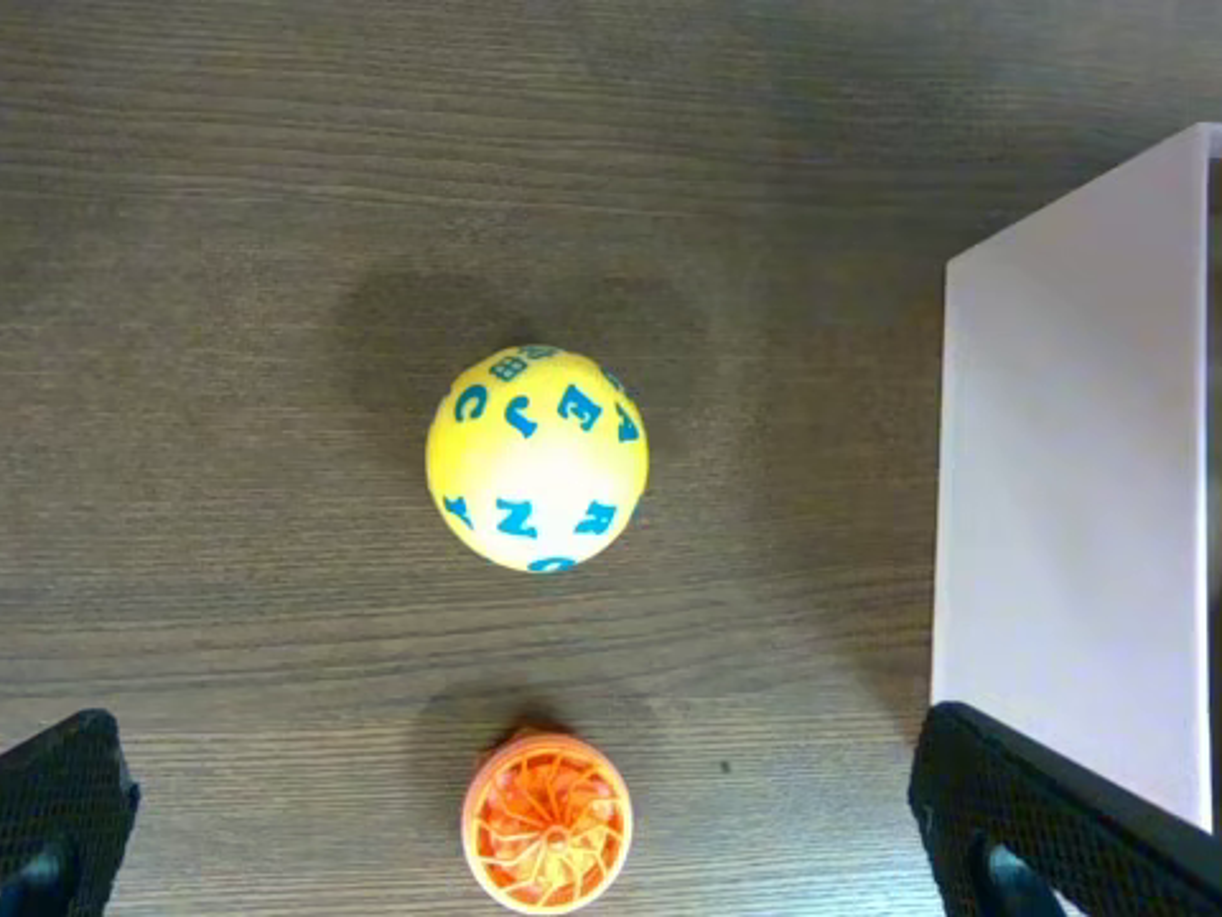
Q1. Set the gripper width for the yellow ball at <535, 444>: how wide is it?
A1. around 62mm

